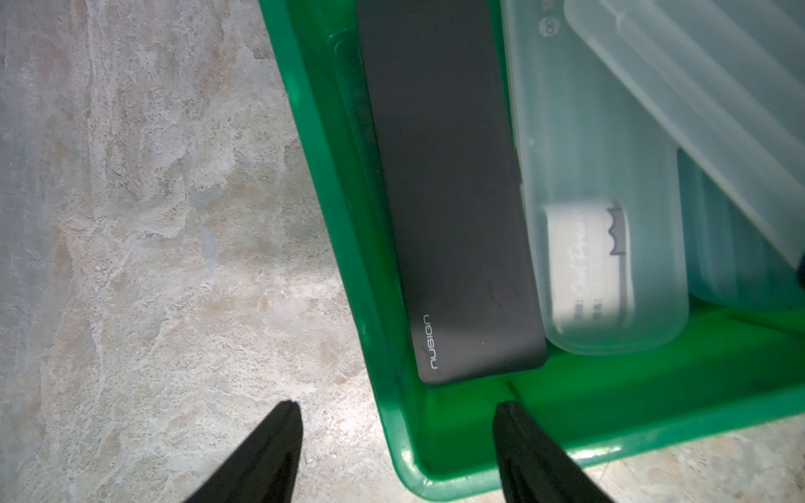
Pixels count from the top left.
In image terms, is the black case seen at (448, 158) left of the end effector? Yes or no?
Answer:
no
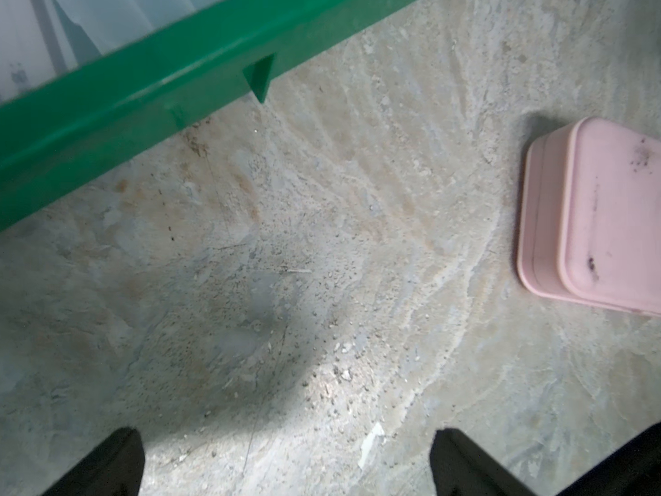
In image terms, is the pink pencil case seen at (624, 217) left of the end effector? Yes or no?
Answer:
no
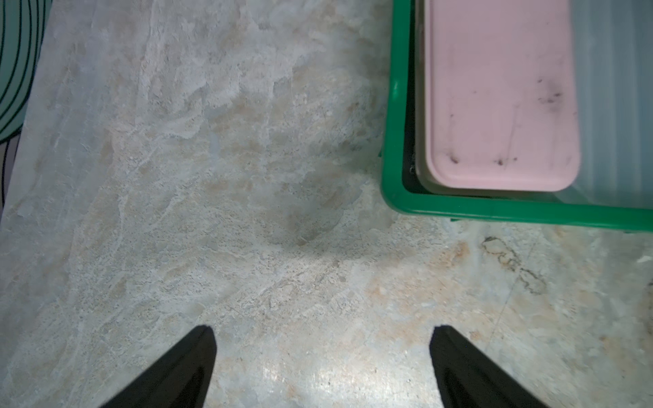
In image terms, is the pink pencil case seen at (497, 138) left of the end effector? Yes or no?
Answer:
no
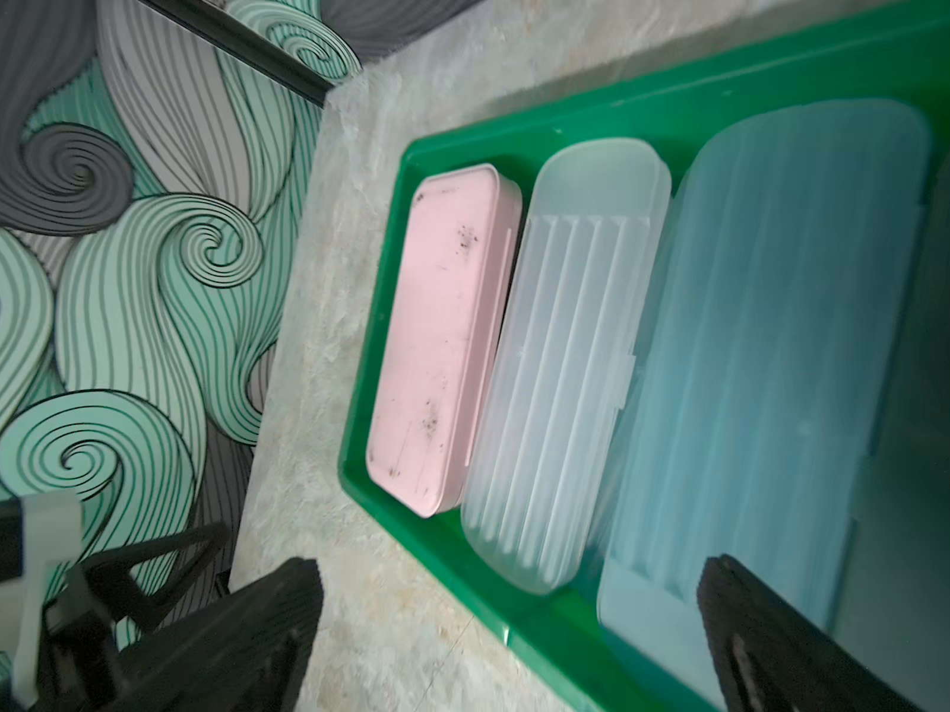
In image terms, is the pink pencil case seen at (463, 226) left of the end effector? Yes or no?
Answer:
yes
